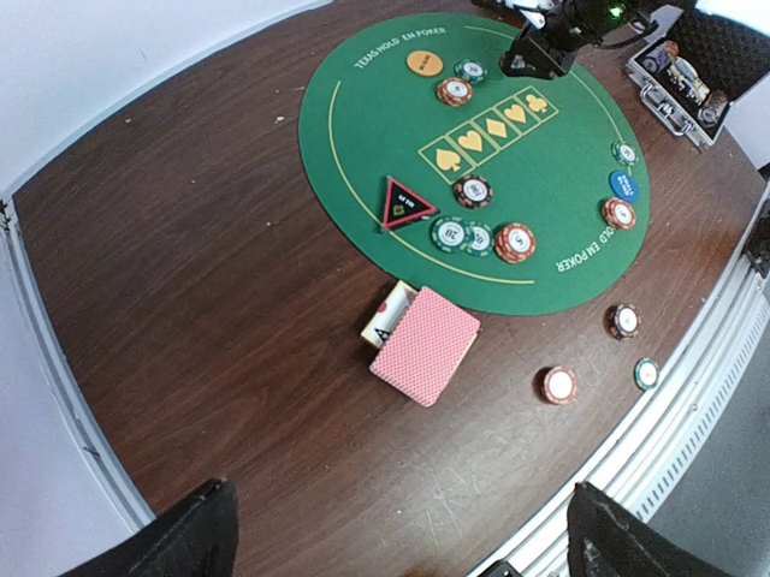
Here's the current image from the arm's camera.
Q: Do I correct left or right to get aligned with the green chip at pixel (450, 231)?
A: right
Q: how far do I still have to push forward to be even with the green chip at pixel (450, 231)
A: 34.7 cm
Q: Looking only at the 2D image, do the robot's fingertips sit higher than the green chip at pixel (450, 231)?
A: no
